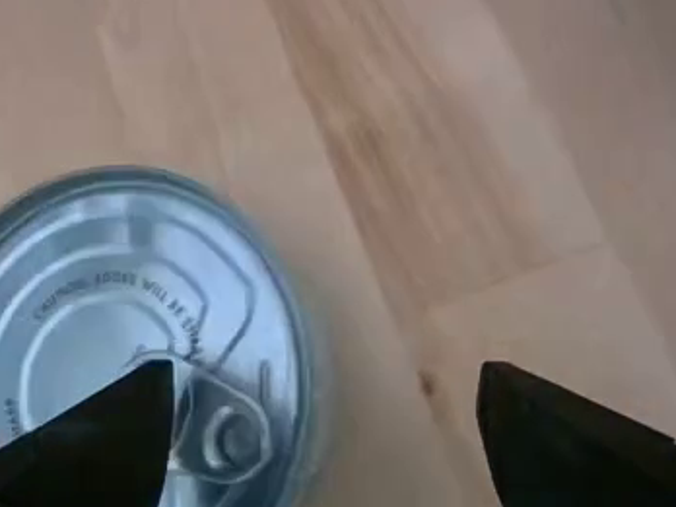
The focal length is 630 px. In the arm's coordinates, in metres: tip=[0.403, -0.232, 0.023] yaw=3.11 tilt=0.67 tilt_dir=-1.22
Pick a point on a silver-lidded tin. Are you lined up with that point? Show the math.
Silver-lidded tin: pixel (115, 272)
Where the gripper would land if lowered straight down: (347, 408)
Gap right in the image ≈ -0.038 m
Gap up in the image ≈ 0.024 m
Image right, in the arm's axes = (cos(yaw), sin(yaw)) = (cos(3.11), sin(3.11)) = (-1.000, 0.032)
Image up, in the arm's axes = (-sin(yaw), cos(yaw)) = (-0.032, -1.000)
Move = gap right × image right + gap up × image up = -0.038 × (-1.000, 0.032) + 0.024 × (-0.032, -1.000) = (0.037, -0.025) m
Goal = tip + move = (0.403, -0.232) + (0.037, -0.025) = (0.440, -0.257) m
Distance to move = √(0.037² + (-0.025)²) = 0.045 m
Lined up (within 0.02 m)? 0.045 ≥ 0.02, so no
